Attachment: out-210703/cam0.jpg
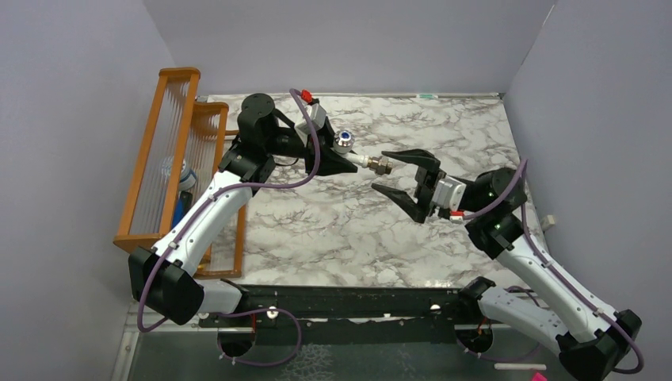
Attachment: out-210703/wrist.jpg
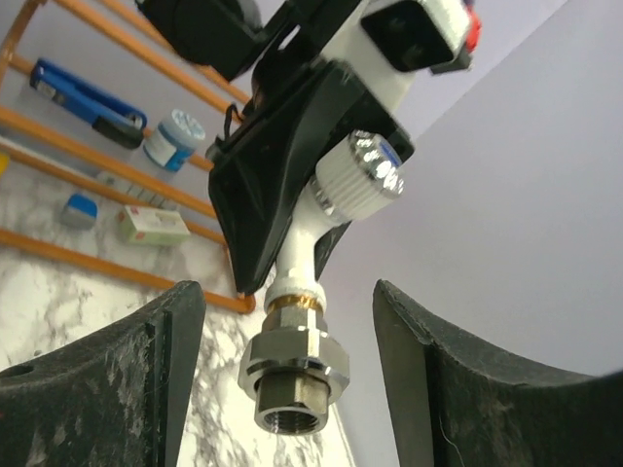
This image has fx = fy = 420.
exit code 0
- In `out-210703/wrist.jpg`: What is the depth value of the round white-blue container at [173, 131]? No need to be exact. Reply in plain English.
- Close to 23 in.
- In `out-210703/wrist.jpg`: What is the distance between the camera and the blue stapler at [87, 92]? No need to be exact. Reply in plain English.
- About 22 in.
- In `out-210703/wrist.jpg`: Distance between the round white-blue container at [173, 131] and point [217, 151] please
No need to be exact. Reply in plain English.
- Around 15 in.
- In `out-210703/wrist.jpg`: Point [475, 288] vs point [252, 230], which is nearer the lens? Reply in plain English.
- Point [252, 230] is closer.
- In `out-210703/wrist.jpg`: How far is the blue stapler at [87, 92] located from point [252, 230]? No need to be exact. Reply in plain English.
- It's about 18 in.
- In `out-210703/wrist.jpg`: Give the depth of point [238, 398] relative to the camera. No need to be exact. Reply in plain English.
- Somewhere near 25 in.
